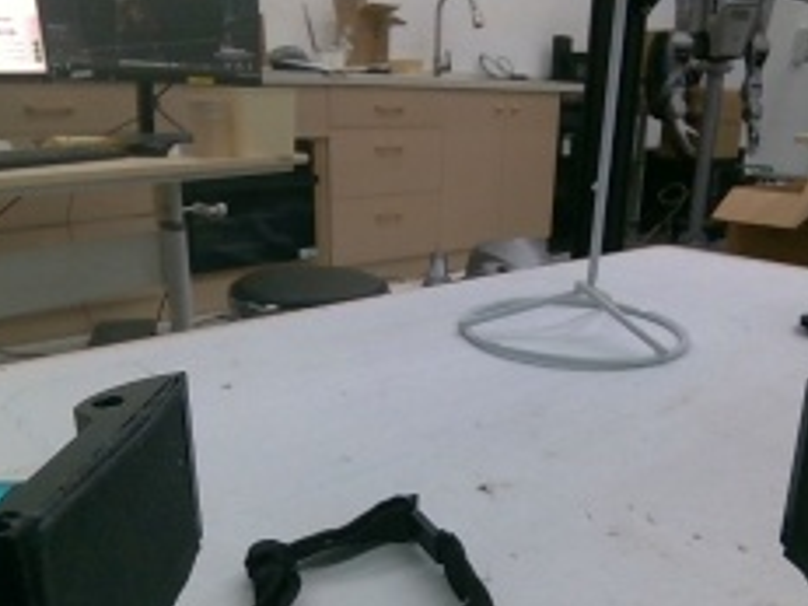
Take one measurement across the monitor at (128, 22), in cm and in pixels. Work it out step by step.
Real span ≈ 49.7 cm
Edge pixels: (43, 22), (260, 22)
Span in pixels = 260 − 43 = 217 px
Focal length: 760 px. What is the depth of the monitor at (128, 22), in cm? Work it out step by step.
Distance = focal length × real span ÷ span in pixels = 760 × 49.7 ÷ 217 = 174.1 cm
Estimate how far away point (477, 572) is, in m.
0.231
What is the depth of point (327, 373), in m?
0.396
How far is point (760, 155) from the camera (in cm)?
373.4
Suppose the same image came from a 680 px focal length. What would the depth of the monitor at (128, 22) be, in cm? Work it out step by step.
Distance = focal length × real span ÷ span in pixels = 680 × 49.7 ÷ 217 = 155.7 cm
